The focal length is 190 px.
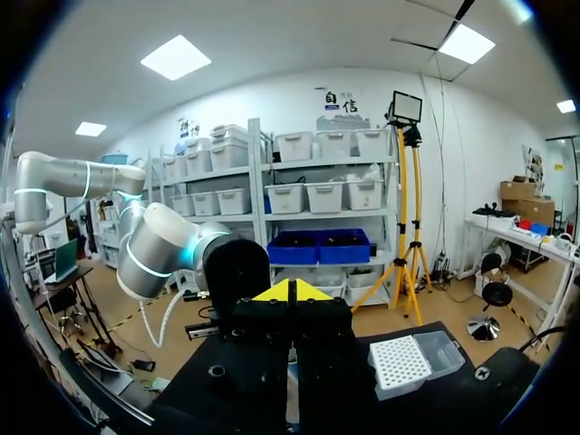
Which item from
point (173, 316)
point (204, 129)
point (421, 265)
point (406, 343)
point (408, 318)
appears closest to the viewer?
point (406, 343)

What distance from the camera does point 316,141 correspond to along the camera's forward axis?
4.913 feet

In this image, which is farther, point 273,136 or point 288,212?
point 273,136

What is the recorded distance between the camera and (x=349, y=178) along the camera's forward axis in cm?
138.9

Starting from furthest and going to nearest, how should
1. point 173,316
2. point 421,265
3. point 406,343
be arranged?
point 421,265, point 173,316, point 406,343

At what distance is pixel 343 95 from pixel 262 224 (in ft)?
5.449

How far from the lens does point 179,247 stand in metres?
0.265

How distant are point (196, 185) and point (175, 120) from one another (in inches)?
46.48

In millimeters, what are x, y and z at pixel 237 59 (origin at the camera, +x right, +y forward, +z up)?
(-609, 1519, 1649)

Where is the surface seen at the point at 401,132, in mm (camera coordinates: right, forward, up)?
(809, 1184, 592)

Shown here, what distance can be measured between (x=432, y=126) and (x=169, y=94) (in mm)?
3445

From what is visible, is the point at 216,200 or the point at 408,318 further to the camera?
the point at 216,200

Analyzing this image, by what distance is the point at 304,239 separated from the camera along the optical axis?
6.317 ft

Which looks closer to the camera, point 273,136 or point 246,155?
point 246,155

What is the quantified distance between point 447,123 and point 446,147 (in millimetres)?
336

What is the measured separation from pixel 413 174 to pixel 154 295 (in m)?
2.249

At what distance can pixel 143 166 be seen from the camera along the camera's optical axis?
70.80 inches

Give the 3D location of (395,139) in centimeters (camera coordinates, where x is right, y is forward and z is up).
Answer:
(79.5, 127.2, 56.8)

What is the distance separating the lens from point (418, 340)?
0.956ft

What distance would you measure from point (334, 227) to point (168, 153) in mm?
2538

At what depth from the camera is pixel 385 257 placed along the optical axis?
147.4 cm

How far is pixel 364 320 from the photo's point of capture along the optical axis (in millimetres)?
1395

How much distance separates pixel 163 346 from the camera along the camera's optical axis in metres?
1.008
